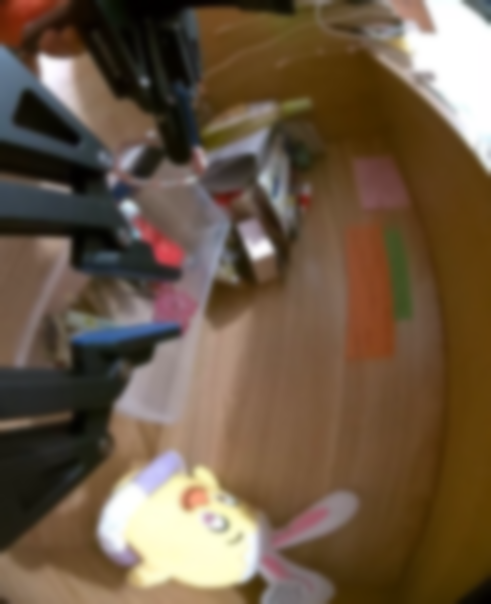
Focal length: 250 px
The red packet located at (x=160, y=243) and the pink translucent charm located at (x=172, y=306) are 184 mm apart.
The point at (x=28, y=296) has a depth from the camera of 165 mm.
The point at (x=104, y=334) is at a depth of 75 mm.
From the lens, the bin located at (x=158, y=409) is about 235 mm away.
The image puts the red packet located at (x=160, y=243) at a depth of 283 mm.
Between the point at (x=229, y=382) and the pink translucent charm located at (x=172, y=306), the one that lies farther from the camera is the point at (x=229, y=382).
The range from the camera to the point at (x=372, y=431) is 238 mm.
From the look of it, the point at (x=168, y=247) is 290 mm from the camera.
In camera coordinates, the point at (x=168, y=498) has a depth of 181 mm.
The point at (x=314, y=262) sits 372 mm from the camera.
